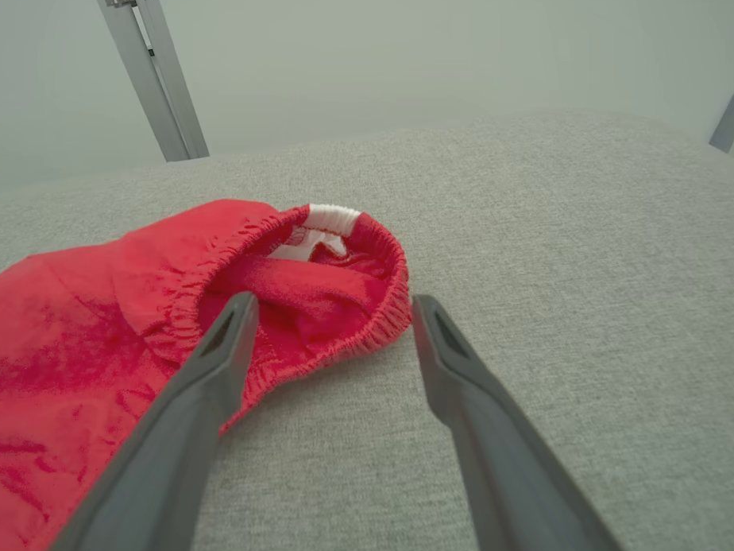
Prompt: If you stretched a string from the spot at pixel (689, 526) straight to the spot at pixel (254, 77), how long would it be? In metres, please. Number only.
Response: 0.627

Prompt: If you stretched a string from the spot at pixel (695, 540) straight to the spot at pixel (302, 292), how long would it be? In metres, please. Number only.
Response: 0.149

Prompt: If you stretched a string from the spot at pixel (544, 176) straight to the spot at pixel (577, 221), how long would it be? In metres, please. Number only.
Response: 0.052

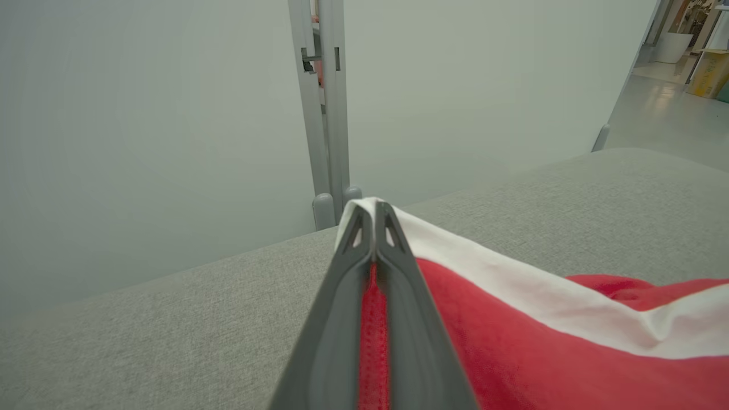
Prompt: If you stretched a string from the spot at pixel (565, 109) straight to the spot at pixel (389, 147), how long would it be? In metres, please. Number only.
Response: 0.565

Prompt: If you stretched a string from the spot at pixel (537, 148) straight to the spot at pixel (329, 221), how long would it be? In metres, please. Number only.
Response: 0.626

Prompt: If you stretched a string from the spot at pixel (90, 58) straight to the spot at pixel (85, 335), how long would it be? In metres, please. Number only.
Response: 0.329

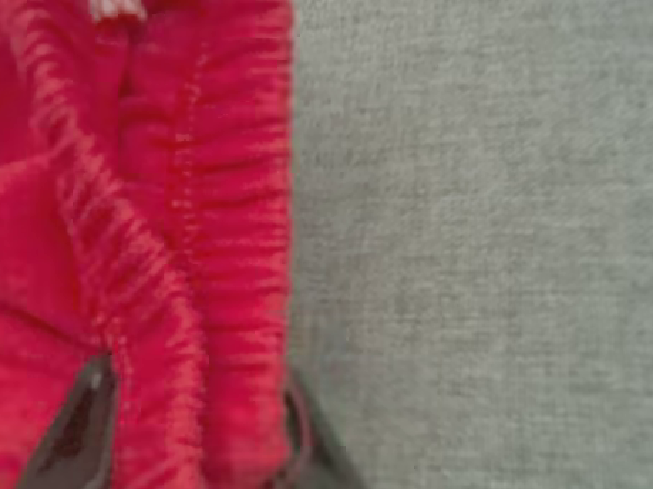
Prompt: If you stretched a string from the spot at pixel (544, 368) straight to the spot at pixel (312, 280), how long would it be? In metres, please. Number only.
Response: 0.032

Prompt: If you stretched a string from the spot at pixel (453, 478) straight to the spot at pixel (84, 378), how long would it be? In metres, please. Number only.
Response: 0.045

Prompt: If you stretched a string from the spot at pixel (505, 20) straight to the spot at pixel (104, 478), how long would it be? In metres, please. Number only.
Response: 0.104

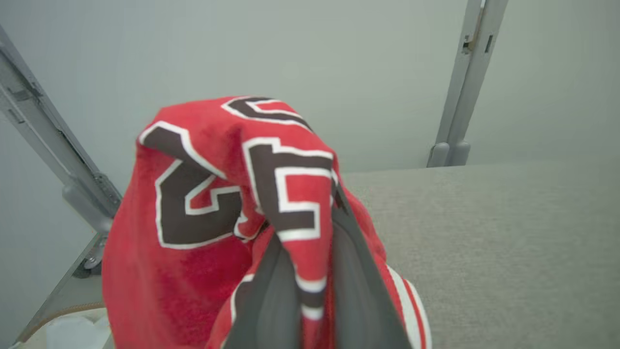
Prompt: If you stretched a string from the spot at pixel (355, 163) straight to the spot at pixel (465, 104), how long would it be? In metres, please. Number only.
Response: 0.296

Prompt: If you stretched a string from the spot at pixel (545, 268) straight to the spot at pixel (398, 62), how long would it be? In metres, please. Number only.
Response: 0.432

Prompt: If you stretched a string from the spot at pixel (387, 165) straight to the spot at pixel (351, 110), how long would it be? In metres, please. Number only.
Response: 0.191

